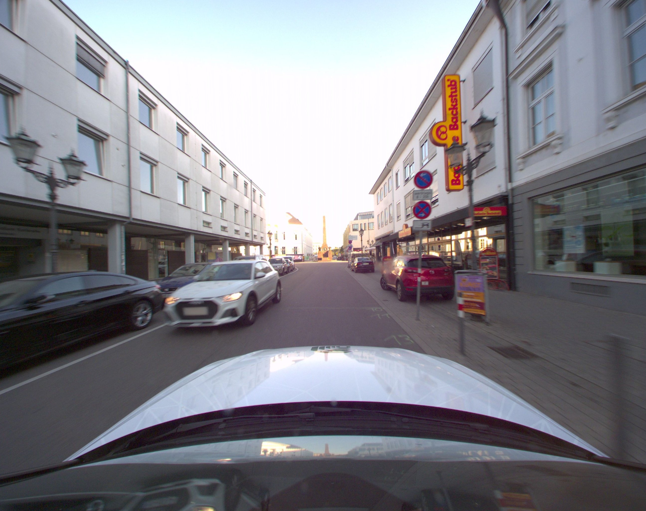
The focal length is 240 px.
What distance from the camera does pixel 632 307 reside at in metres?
5.50

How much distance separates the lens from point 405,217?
74.1ft

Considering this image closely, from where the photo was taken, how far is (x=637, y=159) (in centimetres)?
537

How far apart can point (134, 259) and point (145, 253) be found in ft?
3.46

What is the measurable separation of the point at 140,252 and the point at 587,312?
22.4m

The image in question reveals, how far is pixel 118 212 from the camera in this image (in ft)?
38.7

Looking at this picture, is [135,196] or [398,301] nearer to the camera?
[398,301]

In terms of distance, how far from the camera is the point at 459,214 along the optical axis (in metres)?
9.91

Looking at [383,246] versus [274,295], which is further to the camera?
[383,246]

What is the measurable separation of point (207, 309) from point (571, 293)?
970 centimetres

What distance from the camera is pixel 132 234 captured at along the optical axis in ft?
55.3

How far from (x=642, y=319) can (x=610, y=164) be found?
3.61m

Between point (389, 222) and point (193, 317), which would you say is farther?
point (389, 222)

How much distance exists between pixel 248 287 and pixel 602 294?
28.8ft

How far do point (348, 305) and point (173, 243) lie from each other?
1020 inches

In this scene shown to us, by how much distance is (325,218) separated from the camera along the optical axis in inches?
2444

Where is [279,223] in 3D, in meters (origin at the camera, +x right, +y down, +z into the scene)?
(-15.50, -9.55, 77.25)

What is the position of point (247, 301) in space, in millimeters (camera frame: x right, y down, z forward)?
(-1789, 1037, 5388)

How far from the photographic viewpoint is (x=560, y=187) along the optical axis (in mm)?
7192

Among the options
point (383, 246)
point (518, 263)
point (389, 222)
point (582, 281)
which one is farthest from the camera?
point (383, 246)

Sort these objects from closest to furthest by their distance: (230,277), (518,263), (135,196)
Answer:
(230,277) < (518,263) < (135,196)

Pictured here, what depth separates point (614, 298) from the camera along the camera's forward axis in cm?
588

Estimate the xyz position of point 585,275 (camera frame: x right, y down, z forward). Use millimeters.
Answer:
(7039, 584, 6604)
